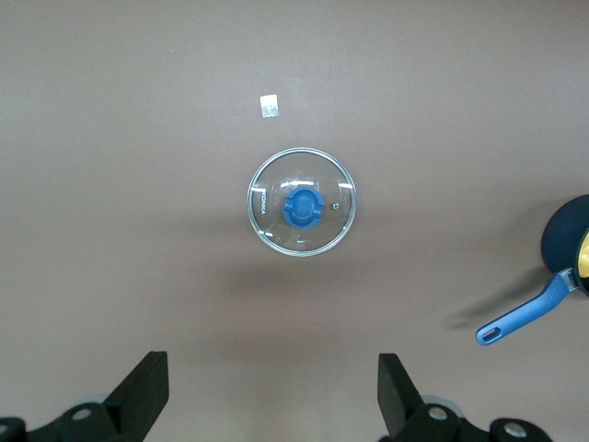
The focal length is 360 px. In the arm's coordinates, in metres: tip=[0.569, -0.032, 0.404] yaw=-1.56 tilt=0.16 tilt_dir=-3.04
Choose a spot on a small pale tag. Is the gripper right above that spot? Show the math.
Small pale tag: pixel (268, 105)
Where the gripper would land: (286, 207)
Gap right in the picture: about -0.023 m
Gap up in the picture: about 0.144 m
Picture right, in the arm's axes = (cos(yaw), sin(yaw)) = (cos(-1.56), sin(-1.56)) = (0.011, -1.000)
Picture up, in the arm's axes = (-sin(yaw), cos(yaw)) = (1.000, 0.011)
Move = gap right * picture right + gap up * picture up = -0.023 * (0.011, -1.000) + 0.144 * (1.000, 0.011) = (0.144, 0.025) m
Target = tip + move = (0.569, -0.032) + (0.144, 0.025) = (0.713, -0.007) m
Distance to move = sqrt(0.144^2 + 0.025^2) = 0.146 m
Lined up (within 0.02 m)? 0.146 >= 0.02, so no
